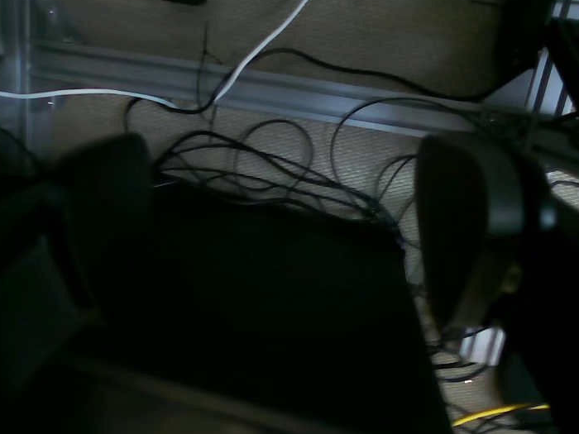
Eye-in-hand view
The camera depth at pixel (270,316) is 0.424 m.
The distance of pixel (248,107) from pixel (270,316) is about 0.392 m.
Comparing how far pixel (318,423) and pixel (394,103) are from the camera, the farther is pixel (394,103).
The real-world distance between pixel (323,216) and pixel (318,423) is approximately 0.479 m.
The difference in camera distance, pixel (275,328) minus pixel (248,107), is -0.300 m.
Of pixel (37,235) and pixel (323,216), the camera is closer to pixel (37,235).
